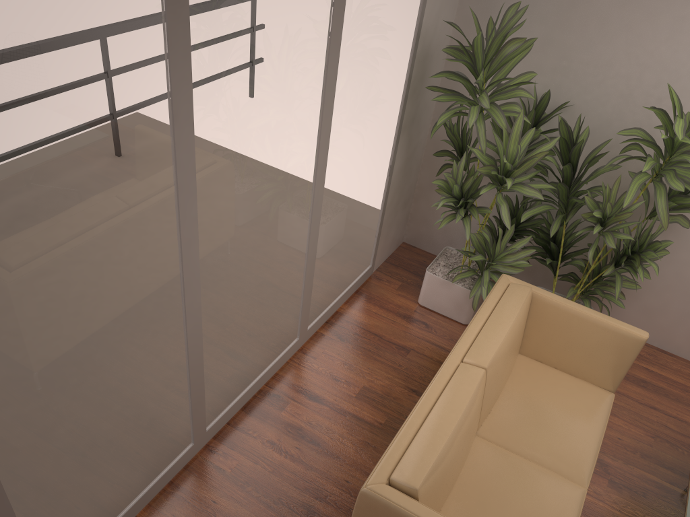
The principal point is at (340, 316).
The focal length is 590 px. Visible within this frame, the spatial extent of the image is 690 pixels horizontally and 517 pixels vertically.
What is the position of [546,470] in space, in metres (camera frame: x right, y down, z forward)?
(1.02, 0.77, 2.95)

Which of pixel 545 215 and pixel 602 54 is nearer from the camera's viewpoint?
pixel 602 54

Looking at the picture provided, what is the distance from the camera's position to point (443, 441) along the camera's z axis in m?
2.47

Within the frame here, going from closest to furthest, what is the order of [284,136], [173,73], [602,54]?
[173,73] < [284,136] < [602,54]

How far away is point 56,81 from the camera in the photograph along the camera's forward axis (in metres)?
1.55

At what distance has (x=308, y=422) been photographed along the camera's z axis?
351cm

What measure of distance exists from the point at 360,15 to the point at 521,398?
2.14m

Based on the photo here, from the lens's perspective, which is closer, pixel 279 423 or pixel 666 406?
pixel 279 423

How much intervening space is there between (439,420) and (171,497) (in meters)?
1.46

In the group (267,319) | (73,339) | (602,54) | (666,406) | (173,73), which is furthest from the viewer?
(666,406)

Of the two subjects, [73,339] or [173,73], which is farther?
[73,339]

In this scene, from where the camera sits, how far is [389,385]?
382 centimetres

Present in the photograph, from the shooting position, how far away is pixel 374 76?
3220 millimetres

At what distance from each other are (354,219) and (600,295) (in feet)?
5.75

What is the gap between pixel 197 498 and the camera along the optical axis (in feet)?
10.0

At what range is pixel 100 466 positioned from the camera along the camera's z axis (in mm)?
2484

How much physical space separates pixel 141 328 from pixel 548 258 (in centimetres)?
278

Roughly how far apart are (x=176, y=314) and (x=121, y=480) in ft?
2.71

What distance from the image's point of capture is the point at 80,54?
1584 millimetres

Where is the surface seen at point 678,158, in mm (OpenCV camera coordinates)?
(1773, -829, 3123)

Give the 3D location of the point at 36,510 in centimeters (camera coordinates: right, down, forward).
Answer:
(-114, 73, 223)

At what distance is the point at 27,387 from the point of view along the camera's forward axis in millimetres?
1926

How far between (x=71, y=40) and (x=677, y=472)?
3776 mm
